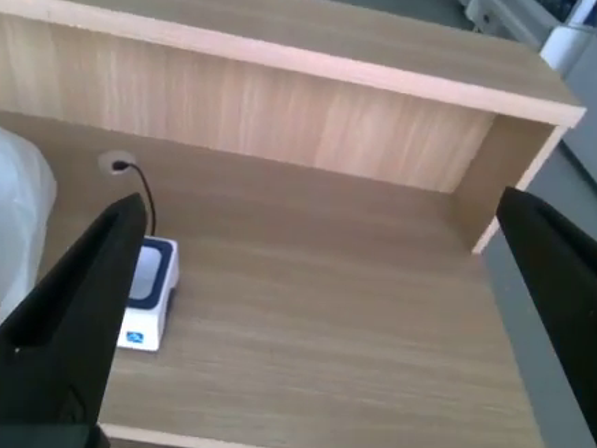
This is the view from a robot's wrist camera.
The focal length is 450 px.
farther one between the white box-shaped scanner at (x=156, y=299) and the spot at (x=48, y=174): the spot at (x=48, y=174)
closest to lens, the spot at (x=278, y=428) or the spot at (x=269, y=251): the spot at (x=278, y=428)
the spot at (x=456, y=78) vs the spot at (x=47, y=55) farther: the spot at (x=47, y=55)
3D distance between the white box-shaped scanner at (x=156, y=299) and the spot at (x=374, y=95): 40.8 centimeters
